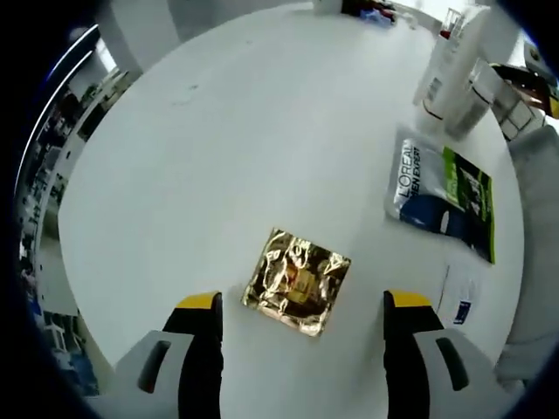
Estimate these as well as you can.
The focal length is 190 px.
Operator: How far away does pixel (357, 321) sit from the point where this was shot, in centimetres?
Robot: 11.4
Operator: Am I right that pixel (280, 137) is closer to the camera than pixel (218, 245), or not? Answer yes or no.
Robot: no
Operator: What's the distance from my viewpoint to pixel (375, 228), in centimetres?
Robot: 13.6
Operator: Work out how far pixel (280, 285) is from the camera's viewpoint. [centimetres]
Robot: 12.6
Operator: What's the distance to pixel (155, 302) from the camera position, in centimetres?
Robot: 12.3
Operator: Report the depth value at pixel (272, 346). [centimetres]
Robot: 11.1
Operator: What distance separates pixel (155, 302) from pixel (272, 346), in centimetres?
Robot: 11.8
